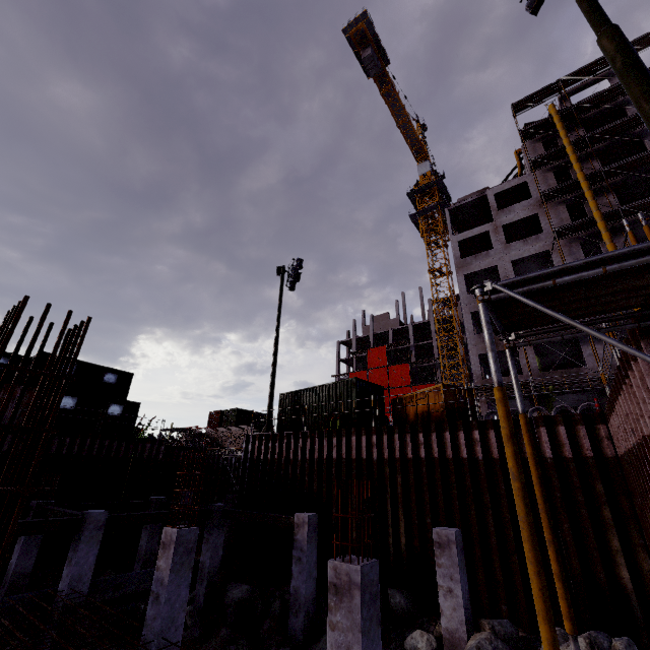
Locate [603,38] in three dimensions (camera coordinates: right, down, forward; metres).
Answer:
(5.17, -5.32, 6.02)

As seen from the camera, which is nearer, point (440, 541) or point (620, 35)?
point (620, 35)

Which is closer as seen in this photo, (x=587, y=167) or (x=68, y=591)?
(x=68, y=591)

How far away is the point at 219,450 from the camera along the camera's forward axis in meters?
30.3

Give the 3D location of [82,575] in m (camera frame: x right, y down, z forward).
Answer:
(-7.42, 7.67, 9.96)

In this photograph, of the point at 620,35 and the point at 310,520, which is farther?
the point at 310,520

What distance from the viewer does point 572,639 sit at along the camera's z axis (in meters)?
3.05

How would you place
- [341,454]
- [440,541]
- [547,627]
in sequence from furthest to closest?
[341,454]
[440,541]
[547,627]

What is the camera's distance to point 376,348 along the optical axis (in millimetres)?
59688

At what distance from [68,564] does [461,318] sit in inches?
2320

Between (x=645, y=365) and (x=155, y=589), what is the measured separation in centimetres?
1026

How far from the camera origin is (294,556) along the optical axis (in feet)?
36.6

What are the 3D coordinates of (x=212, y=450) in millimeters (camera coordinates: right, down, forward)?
(-10246, 11451, 29672)

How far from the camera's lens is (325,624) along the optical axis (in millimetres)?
10570

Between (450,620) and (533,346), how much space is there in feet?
79.8

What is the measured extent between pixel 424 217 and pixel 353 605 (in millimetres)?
52538

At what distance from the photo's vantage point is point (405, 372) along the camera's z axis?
5466 centimetres

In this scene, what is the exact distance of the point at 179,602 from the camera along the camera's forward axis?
7414mm

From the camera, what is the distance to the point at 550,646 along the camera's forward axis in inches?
82.7

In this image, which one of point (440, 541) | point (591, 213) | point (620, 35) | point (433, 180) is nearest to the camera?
point (620, 35)

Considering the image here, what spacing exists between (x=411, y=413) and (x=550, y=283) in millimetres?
13095

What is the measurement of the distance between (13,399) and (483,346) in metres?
32.5

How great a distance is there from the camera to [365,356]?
6425 cm
